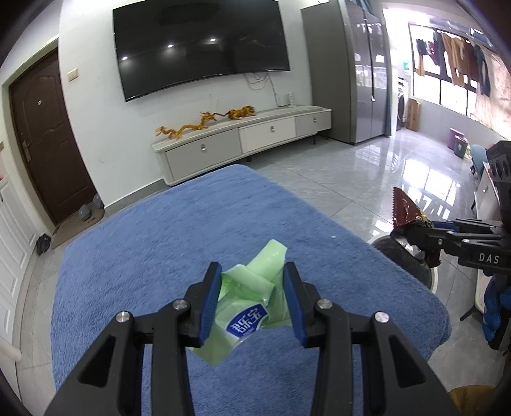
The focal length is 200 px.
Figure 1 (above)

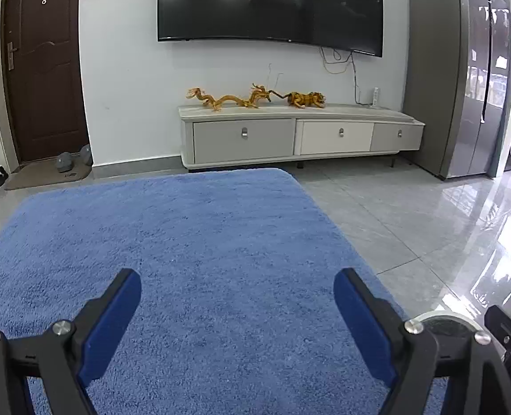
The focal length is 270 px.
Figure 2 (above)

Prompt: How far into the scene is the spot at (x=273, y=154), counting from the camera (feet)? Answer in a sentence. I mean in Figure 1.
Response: The spot at (x=273, y=154) is at a depth of 5.9 ft.

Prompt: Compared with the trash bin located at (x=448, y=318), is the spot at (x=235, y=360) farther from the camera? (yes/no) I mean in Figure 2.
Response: no

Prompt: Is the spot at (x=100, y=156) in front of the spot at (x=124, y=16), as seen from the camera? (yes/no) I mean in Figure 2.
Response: no

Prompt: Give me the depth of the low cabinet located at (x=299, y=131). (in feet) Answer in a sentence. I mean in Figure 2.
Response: From the lens, the low cabinet located at (x=299, y=131) is about 5.1 ft away.

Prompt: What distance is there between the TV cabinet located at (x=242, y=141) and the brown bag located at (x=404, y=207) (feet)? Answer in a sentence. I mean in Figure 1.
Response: The distance separating the TV cabinet located at (x=242, y=141) and the brown bag located at (x=404, y=207) is roughly 4.9 ft.

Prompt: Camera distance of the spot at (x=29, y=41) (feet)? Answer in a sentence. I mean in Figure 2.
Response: From the look of it, the spot at (x=29, y=41) is 4.3 ft from the camera.

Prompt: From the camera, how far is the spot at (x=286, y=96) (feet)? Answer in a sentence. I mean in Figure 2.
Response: The spot at (x=286, y=96) has a depth from the camera of 5.2 ft.

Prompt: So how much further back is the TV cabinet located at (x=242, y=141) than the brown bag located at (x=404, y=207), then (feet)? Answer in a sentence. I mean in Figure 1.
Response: Depth-wise, the TV cabinet located at (x=242, y=141) exceeds the brown bag located at (x=404, y=207) by 4.4 ft.

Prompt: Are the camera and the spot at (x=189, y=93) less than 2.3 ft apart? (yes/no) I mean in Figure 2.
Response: no

